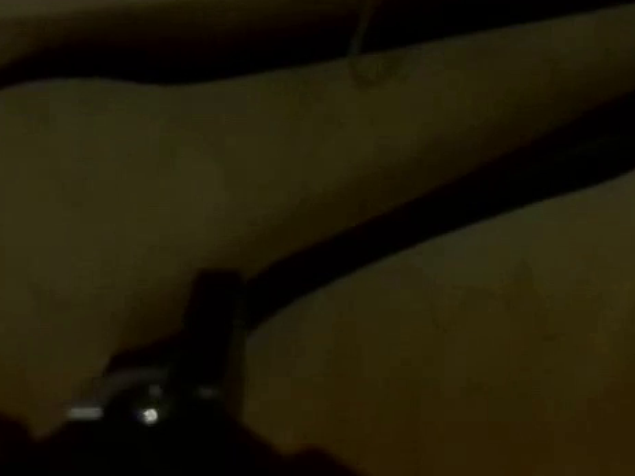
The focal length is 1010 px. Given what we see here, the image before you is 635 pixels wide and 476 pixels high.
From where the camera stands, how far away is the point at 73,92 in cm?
19.6

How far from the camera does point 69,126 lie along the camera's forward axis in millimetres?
198

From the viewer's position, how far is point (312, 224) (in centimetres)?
20.5

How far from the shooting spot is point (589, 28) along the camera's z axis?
19.3 centimetres

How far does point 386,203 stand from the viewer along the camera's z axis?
203 mm

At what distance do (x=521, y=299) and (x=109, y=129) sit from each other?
0.304 ft

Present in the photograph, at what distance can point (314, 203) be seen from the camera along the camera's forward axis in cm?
20.4

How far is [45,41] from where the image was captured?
0.191 meters

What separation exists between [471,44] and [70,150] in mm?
82

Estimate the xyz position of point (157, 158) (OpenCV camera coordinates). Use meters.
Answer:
(-0.032, -0.016, 0.200)

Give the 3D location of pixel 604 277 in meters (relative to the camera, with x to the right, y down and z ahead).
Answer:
(0.061, 0.008, 0.213)

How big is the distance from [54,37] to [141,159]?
0.029 m

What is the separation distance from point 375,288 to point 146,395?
101mm

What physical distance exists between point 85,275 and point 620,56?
116 millimetres

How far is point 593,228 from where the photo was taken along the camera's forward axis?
0.210 m

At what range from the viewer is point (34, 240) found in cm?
20.5

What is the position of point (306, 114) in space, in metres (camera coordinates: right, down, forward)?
(-0.002, -0.025, 0.198)
